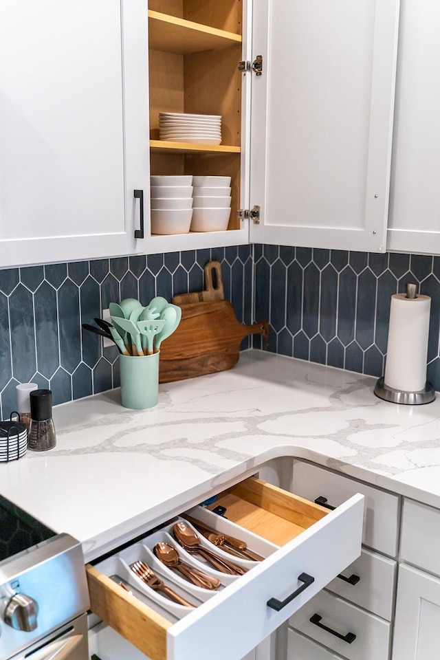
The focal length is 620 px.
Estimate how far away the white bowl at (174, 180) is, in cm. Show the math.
Edge pixels: (150, 180), (192, 180)
Real span: about 11.2 cm
Span in the image = 192 - 150 = 42 px
Distance from the camera = focal length * real span / span in the image = 620 * 11.2 / 42 = 165.3 cm
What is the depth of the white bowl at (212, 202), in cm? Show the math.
Edge pixels: (192, 202), (231, 202)
Real span: about 11.0 cm
Span in the image = 231 - 192 = 39 px
Distance from the camera = focal length * real span / span in the image = 620 * 11.0 / 39 = 174.9 cm
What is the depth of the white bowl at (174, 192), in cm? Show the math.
Edge pixels: (150, 192), (192, 192)
Real span: about 11.3 cm
Span in the image = 192 - 150 = 42 px
Distance from the camera = focal length * real span / span in the image = 620 * 11.3 / 42 = 166.8 cm
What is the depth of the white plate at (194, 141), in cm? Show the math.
Edge pixels: (160, 139), (220, 143)
Real span: about 16.8 cm
Span in the image = sqrt((220 - 160)^2 + (143 - 139)^2) = 60 px
Distance from the camera = focal length * real span / span in the image = 620 * 16.8 / 60 = 173.6 cm
